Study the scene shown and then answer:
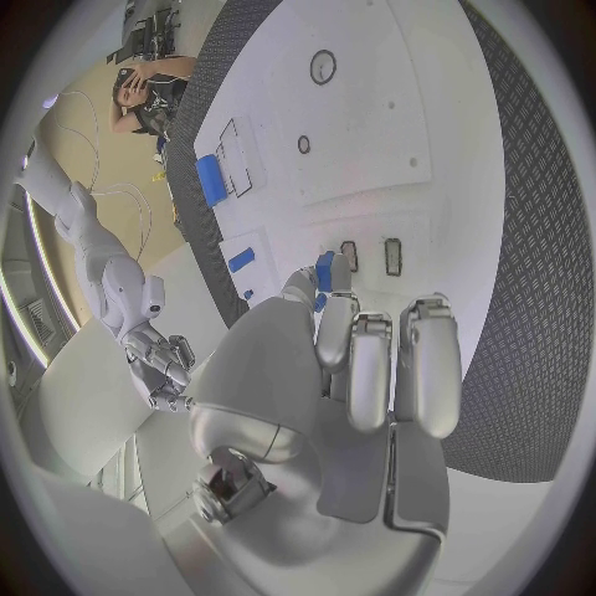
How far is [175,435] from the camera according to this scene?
92.4cm

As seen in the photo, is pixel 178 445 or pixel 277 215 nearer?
pixel 277 215

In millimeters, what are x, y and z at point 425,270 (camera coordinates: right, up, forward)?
(88, 18, 98)

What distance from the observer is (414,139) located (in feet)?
0.219

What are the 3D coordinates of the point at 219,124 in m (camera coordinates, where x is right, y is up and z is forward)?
(-0.114, 0.198, 0.169)

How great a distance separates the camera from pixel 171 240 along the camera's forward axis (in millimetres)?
1604

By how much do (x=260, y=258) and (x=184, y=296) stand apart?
147.8 centimetres

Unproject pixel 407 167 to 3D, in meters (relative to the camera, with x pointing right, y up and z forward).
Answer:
(0.065, 0.065, 0.077)

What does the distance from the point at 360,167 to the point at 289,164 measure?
6.6 centimetres

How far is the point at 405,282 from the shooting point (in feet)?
0.368

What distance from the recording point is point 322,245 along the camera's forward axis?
151 mm

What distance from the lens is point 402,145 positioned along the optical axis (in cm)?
7.2

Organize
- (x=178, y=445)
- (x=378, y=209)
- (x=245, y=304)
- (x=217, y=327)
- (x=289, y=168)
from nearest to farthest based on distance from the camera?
(x=378, y=209) < (x=289, y=168) < (x=245, y=304) < (x=178, y=445) < (x=217, y=327)

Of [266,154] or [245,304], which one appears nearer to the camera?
[266,154]

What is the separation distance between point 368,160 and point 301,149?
2.26 inches

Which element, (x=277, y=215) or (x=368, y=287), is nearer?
(x=368, y=287)

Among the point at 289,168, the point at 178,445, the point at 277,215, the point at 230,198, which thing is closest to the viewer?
the point at 289,168

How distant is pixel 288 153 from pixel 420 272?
0.133m

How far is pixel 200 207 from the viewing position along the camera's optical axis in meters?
0.335

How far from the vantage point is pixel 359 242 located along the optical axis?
124mm

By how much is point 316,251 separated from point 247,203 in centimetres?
11.5

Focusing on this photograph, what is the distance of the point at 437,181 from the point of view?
0.071 metres

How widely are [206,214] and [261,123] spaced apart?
25.9 centimetres
